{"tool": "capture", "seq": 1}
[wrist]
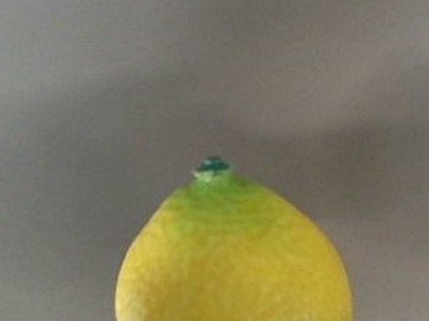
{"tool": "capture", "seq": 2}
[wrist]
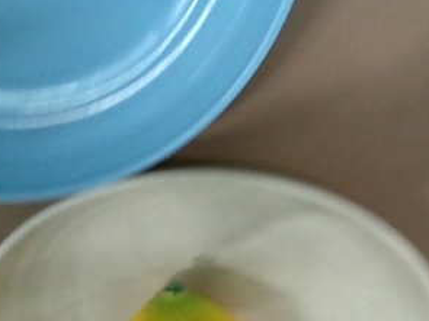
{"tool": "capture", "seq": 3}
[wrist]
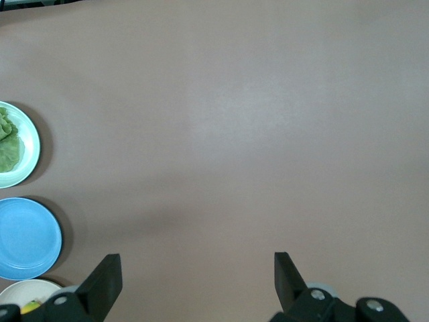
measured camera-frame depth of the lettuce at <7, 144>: 22.9 inches
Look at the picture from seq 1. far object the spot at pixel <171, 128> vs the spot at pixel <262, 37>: the spot at pixel <171, 128>
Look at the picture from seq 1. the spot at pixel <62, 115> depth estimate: 9.4 inches
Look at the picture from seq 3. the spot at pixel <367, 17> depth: 23.7 inches
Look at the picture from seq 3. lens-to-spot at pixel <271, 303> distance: 26.1 inches
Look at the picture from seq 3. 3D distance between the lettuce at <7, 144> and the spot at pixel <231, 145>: 20.1 inches
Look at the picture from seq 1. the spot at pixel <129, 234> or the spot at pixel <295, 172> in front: the spot at pixel <295, 172>
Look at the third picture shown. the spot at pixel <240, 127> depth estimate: 24.4 inches
